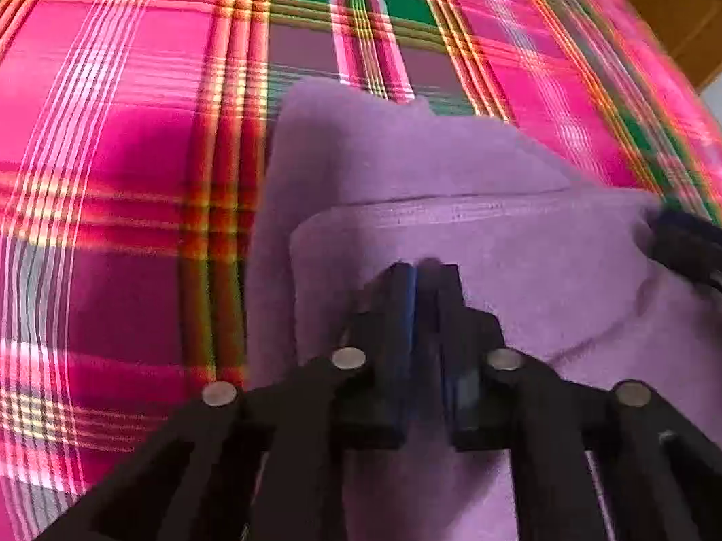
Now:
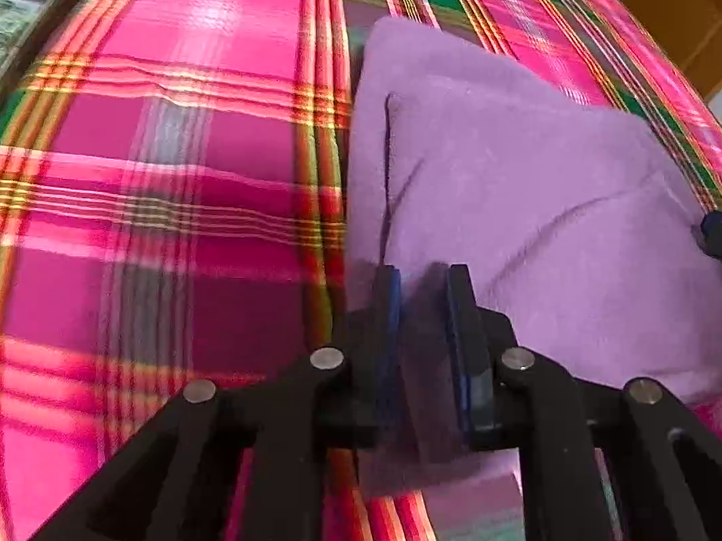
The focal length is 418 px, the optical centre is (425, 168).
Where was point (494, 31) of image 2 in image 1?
[472, 48]
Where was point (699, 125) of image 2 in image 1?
[705, 143]
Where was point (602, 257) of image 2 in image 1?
hidden
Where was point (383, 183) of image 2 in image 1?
hidden
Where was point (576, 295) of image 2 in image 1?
hidden
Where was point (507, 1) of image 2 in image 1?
out of view
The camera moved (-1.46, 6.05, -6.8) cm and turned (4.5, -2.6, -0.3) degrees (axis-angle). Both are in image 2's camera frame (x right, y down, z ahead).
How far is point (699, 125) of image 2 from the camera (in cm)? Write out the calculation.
In image 1: (705, 143)
Lens distortion: too large to triangulate
Depth by eye: about 47.0 cm
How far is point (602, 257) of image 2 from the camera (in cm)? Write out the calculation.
In image 1: hidden, so can't triangulate
Depth by eye: about 15.9 cm
